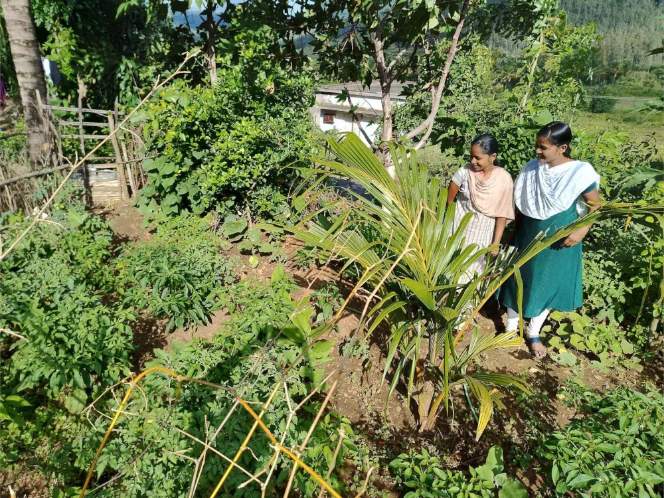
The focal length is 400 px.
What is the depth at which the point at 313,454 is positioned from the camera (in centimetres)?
197

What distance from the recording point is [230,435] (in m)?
1.94

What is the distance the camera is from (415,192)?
2.07 metres

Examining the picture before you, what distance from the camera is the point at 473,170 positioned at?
2793mm

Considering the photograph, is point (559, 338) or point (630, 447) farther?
point (559, 338)

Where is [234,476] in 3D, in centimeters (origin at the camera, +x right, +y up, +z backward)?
(-44, -103, -183)

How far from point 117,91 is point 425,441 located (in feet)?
29.2

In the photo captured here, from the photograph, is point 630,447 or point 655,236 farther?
point 655,236

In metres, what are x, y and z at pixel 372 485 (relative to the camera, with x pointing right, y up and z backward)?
(0.21, -1.25, -2.12)

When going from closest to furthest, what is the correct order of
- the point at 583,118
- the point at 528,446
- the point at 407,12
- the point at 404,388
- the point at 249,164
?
1. the point at 528,446
2. the point at 404,388
3. the point at 407,12
4. the point at 249,164
5. the point at 583,118

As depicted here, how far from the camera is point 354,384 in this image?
2.77 meters

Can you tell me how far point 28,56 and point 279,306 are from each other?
17.5 ft

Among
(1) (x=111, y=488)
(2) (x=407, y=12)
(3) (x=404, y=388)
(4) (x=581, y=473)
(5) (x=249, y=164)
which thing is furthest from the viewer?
(5) (x=249, y=164)

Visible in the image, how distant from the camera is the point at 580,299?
298 centimetres

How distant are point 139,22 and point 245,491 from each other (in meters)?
10.3

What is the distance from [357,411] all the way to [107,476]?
4.76 feet

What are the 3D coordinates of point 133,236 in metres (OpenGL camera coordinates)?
(-2.39, 0.15, -4.86)

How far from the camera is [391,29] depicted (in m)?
4.14

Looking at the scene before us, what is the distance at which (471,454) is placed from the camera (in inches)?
89.4

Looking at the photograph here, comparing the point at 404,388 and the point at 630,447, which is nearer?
the point at 630,447

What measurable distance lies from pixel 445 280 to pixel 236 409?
1.28m

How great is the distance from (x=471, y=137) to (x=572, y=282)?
1.66 m

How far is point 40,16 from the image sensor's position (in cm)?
700
